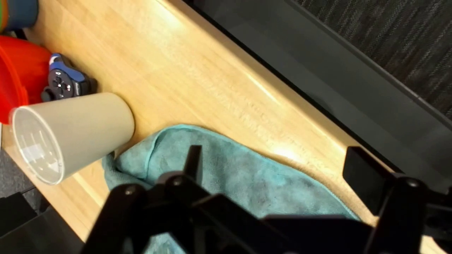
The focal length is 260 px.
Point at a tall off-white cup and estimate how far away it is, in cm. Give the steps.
Position in the image: (77, 130)
Edge pixels: (68, 98), (81, 169)
Size in the image = sqrt((81 - 68)^2 + (169 - 98)^2) = 72 px
Real size: about 8.9 cm
Distance = focal length * real size / size in the image = 260 * 8.9 / 72 = 32.1 cm
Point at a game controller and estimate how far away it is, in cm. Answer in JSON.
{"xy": [67, 79], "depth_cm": 36.5}
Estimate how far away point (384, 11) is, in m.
1.040
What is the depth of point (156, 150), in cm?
34.7
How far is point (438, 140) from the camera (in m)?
1.101
